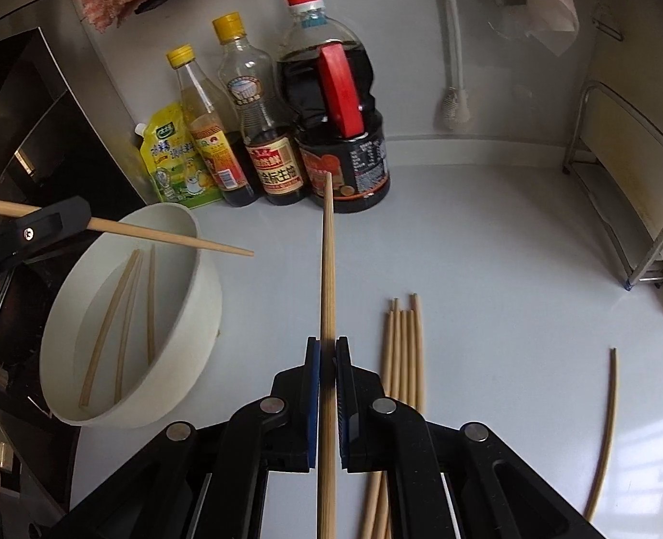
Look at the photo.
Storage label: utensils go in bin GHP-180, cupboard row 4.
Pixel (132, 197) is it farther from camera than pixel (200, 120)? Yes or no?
yes
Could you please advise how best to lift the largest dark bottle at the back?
Grip the handle, support the base
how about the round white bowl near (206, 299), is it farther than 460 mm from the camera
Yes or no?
no
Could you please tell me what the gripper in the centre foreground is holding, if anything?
The gripper is holding a wooden chopstick.
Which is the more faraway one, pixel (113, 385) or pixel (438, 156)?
Pixel (438, 156), I'd say.
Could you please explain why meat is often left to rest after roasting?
Resting lets the juices settle back through the meat, so less is lost when it is cut.
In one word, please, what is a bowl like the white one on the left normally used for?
Serving
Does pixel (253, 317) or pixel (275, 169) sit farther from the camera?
That would be pixel (275, 169).
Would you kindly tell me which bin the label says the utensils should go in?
The utensils should go in bin GHP-180.
